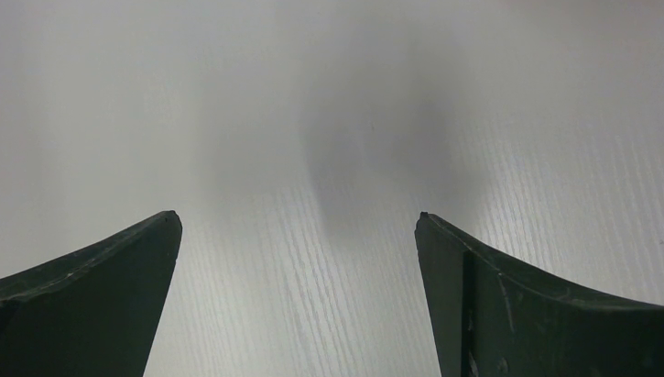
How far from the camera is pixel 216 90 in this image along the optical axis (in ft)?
0.780

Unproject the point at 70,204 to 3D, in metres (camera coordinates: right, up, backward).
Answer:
(-0.188, -0.011, -0.271)

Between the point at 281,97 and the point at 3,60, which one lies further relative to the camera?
the point at 3,60

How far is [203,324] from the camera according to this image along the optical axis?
24.9 cm

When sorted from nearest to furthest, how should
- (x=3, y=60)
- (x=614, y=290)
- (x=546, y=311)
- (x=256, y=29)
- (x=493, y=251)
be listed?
1. (x=546, y=311)
2. (x=493, y=251)
3. (x=614, y=290)
4. (x=256, y=29)
5. (x=3, y=60)

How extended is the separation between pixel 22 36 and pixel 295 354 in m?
0.301

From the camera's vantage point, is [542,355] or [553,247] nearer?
[542,355]

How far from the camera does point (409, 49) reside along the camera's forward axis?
0.687 ft

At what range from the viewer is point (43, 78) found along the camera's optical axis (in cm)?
27.1

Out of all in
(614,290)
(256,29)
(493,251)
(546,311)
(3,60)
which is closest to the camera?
(546,311)

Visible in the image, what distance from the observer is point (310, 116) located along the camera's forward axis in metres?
0.225

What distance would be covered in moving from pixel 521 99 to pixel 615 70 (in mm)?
41

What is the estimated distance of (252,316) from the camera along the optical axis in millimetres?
241

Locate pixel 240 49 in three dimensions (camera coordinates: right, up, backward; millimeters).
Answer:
(-56, 85, -233)

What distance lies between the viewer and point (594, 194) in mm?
194

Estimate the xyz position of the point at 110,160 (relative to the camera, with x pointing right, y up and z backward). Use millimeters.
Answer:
(-153, 19, -260)

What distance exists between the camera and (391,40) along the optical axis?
0.694ft

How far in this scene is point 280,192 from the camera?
0.760 feet

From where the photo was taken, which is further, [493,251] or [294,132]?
[294,132]

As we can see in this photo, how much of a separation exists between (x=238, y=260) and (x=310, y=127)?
9.2cm

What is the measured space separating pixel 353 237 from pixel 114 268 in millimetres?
142

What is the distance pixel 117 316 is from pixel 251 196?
13.8cm

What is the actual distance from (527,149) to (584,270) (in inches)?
2.51
